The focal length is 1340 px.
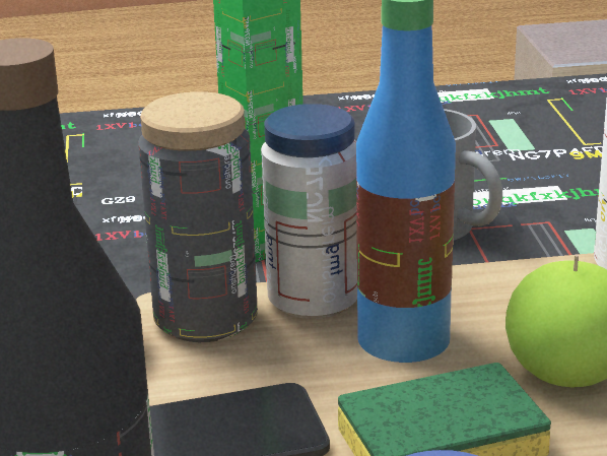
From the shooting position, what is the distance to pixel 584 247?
982 millimetres

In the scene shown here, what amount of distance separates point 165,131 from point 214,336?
144 millimetres

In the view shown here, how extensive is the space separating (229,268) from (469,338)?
0.534 ft

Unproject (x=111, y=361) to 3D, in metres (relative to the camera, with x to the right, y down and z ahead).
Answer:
(-0.074, 0.051, 0.516)

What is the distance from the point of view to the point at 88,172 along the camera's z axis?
3.687 ft

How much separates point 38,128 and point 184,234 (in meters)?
0.35

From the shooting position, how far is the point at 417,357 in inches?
33.34

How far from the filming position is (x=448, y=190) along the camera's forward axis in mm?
807

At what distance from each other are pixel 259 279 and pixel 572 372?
254mm

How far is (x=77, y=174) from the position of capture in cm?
112.1

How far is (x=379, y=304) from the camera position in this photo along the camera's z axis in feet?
2.74

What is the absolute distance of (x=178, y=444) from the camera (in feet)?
2.50

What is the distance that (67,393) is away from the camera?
509 mm

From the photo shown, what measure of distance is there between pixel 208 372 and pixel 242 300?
0.05 metres

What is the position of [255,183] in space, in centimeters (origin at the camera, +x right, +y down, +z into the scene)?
(-3.4, -3.2, 94.5)

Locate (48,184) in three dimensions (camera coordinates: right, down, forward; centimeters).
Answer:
(-9.5, -1.6, 49.6)

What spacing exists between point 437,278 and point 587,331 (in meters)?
0.10

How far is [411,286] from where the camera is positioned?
0.82 m
